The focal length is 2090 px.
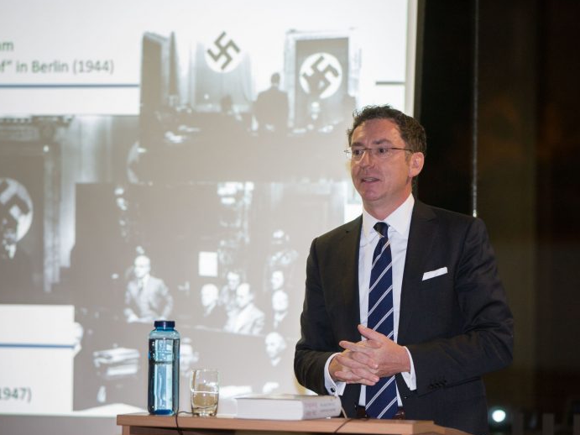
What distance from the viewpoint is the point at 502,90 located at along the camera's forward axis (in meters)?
10.2

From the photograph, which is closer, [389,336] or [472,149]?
[389,336]

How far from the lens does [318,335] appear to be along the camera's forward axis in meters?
7.19

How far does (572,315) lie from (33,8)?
298 centimetres

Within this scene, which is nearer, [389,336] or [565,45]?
[389,336]

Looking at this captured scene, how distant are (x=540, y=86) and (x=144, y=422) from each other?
5.03 m

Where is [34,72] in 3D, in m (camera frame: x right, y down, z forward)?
(-1.23, -0.70, 10.06)

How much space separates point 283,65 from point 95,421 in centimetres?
190

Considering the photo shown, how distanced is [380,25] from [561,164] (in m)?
1.14

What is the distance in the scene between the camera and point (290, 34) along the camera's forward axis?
9.82 meters

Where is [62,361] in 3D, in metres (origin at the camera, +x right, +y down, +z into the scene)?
(-1.08, 0.68, 9.86)

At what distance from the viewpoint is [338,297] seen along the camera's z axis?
695 cm

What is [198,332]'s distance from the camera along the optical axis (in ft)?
32.1

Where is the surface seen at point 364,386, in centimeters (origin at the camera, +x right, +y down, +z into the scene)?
(24, 54, 672)

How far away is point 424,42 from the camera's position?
9.89 m

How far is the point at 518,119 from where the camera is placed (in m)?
10.1

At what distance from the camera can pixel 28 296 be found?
9.98 metres

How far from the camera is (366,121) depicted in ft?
23.5

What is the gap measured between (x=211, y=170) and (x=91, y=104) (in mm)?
664

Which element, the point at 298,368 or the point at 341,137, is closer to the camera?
the point at 298,368

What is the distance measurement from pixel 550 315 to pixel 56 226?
2405 mm
